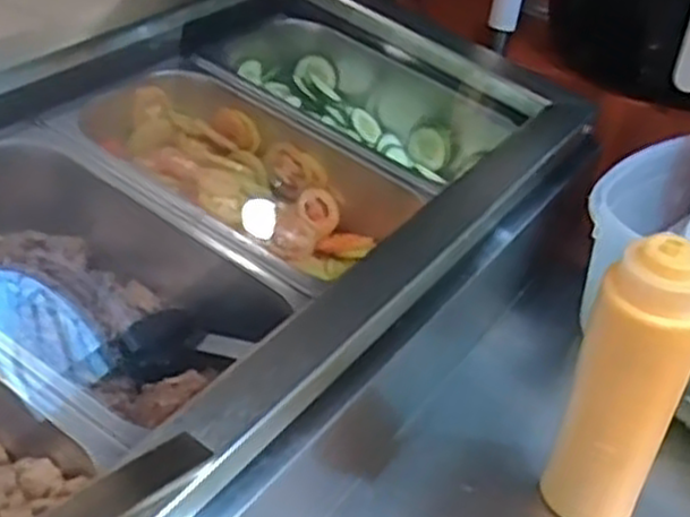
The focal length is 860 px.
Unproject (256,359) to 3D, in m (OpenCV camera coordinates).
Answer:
(-0.052, 0.059, 0.505)

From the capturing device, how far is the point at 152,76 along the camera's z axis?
2.623 feet

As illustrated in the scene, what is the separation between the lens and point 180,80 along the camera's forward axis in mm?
806

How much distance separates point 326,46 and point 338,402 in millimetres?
512

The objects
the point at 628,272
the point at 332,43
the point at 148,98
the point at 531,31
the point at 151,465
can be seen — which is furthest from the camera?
the point at 531,31

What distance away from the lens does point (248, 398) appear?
0.48m

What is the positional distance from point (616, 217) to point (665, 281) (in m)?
0.19

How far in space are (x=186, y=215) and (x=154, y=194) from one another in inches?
1.35

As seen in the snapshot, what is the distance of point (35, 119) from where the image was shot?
27.93 inches

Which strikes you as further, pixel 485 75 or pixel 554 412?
pixel 485 75

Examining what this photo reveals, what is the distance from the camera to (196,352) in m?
0.60

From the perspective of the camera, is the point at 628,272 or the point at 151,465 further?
the point at 628,272

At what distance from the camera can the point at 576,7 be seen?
1.08m

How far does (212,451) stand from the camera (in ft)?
1.47

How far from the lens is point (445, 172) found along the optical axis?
0.97 m

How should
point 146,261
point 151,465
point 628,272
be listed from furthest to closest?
point 146,261 > point 628,272 > point 151,465

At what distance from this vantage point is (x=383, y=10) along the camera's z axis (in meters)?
0.88

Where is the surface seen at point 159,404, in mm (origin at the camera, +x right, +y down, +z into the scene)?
(-121, 96, 568)

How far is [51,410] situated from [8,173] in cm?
27.2

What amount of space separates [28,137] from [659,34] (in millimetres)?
773

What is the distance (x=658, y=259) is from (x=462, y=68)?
0.41 m

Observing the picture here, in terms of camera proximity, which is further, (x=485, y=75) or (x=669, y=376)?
(x=485, y=75)

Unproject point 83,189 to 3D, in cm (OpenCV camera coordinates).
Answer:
(-20.6, -5.5, 68.5)
